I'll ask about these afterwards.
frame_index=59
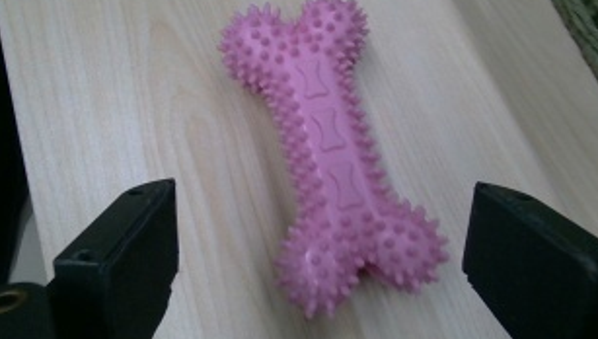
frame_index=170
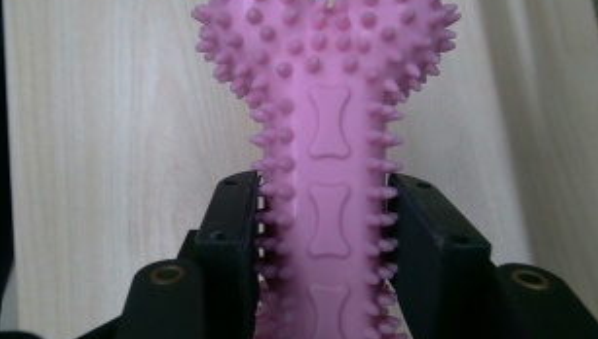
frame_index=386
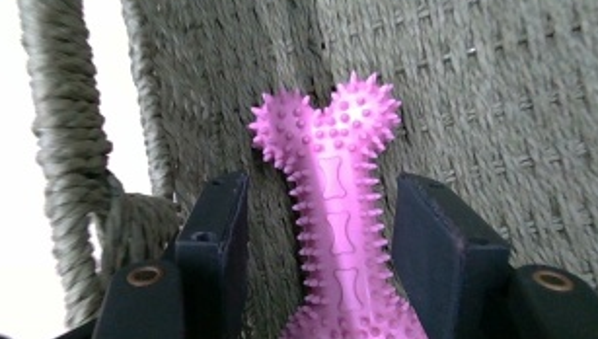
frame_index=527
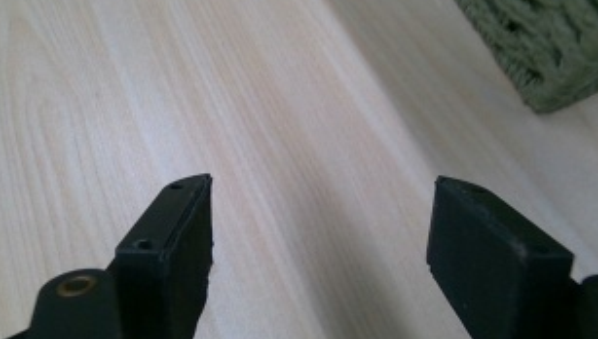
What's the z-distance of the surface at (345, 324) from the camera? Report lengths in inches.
About 5.5in.
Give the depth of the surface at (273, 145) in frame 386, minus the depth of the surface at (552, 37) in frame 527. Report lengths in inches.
1.5in.
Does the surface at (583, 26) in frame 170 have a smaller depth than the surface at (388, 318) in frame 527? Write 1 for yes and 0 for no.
0
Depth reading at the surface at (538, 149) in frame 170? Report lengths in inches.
About 6.5in.
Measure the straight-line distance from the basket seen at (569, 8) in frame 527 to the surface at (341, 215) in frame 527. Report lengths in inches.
About 3.5in.
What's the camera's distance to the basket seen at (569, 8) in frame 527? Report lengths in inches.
About 4.6in.
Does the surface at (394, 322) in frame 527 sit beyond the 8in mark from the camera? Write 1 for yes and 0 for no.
0
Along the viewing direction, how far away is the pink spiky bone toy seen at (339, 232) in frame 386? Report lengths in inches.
About 6.2in.
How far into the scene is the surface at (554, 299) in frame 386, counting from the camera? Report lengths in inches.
About 2.5in.
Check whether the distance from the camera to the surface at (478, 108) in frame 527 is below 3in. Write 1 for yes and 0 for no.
0
